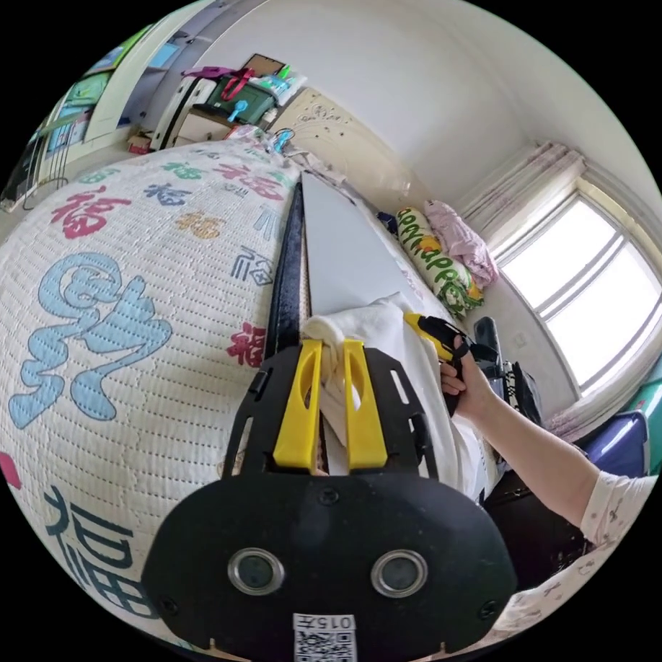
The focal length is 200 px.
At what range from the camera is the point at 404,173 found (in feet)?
7.609

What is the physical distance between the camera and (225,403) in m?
0.211

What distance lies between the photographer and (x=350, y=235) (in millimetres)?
855

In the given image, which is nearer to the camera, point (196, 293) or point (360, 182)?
point (196, 293)

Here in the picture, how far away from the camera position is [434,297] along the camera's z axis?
1.759 meters

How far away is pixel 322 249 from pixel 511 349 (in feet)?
7.508

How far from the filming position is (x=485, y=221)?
2122 millimetres

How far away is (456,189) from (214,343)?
3.938 meters

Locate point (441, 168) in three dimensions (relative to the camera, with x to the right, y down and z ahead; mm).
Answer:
(1678, -2502, 2242)

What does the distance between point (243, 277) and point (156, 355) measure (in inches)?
7.97

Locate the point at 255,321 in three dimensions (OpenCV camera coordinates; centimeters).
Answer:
(-11.7, -1.4, 30.4)

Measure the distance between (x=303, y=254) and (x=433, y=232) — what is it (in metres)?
2.248

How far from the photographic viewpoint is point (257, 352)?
0.910 feet

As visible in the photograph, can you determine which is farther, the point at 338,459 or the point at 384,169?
the point at 384,169

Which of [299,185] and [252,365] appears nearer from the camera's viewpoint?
[252,365]

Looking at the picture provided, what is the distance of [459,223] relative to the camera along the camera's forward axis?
1.795 meters

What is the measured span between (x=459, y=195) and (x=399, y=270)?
3.017 m

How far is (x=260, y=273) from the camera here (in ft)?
1.213

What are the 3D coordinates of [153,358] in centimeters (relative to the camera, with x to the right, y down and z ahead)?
(-20.4, 2.9, 17.9)

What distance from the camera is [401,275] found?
40.19 inches

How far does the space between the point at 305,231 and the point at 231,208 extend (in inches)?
9.10

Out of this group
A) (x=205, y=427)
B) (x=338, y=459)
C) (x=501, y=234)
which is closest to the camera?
(x=205, y=427)

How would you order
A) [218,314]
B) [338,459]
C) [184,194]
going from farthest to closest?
1. [184,194]
2. [218,314]
3. [338,459]
